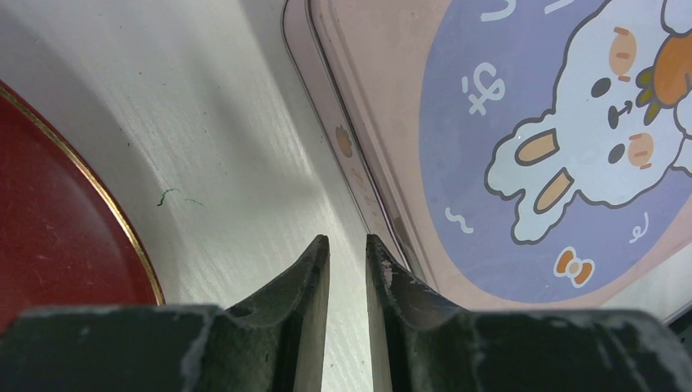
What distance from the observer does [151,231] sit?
0.485 feet

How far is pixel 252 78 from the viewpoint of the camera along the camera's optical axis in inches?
5.67

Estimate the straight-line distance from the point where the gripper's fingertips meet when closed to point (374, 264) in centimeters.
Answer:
4.1

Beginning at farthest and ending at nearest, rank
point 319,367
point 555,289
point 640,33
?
point 555,289
point 640,33
point 319,367

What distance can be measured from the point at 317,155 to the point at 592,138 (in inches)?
4.51

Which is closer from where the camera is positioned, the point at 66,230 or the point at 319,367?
the point at 319,367

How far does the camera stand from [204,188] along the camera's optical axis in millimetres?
150

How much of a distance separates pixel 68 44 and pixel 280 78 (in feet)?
0.240

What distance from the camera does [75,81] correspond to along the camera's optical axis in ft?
0.406

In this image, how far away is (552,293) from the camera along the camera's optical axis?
161 millimetres

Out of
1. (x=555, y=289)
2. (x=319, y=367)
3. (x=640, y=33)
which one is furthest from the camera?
(x=555, y=289)

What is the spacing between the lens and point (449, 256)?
0.133m

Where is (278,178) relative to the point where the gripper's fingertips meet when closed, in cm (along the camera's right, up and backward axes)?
(-3.1, 2.7, -1.1)

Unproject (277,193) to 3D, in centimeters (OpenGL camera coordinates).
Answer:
(-3.4, 0.2, -16.2)

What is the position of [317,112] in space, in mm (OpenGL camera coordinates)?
(-15, 37, -154)

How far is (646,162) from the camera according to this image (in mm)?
154

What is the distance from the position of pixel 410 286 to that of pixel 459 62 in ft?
0.231

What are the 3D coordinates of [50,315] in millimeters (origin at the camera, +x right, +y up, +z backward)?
(-29, -11, -34)

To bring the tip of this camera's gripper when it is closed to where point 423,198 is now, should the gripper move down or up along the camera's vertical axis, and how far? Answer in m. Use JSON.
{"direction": "up", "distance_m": 0.018}

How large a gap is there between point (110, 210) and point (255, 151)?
0.060 meters

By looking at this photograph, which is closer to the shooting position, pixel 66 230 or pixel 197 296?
pixel 66 230

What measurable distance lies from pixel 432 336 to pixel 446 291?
0.102 meters

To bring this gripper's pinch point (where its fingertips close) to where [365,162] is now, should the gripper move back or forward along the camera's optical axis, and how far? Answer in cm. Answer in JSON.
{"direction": "back", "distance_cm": 3.5}

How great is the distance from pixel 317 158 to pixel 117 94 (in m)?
0.081

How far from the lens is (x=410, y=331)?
45 mm

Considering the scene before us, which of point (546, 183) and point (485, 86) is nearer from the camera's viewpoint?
point (485, 86)

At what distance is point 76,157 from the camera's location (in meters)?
0.123
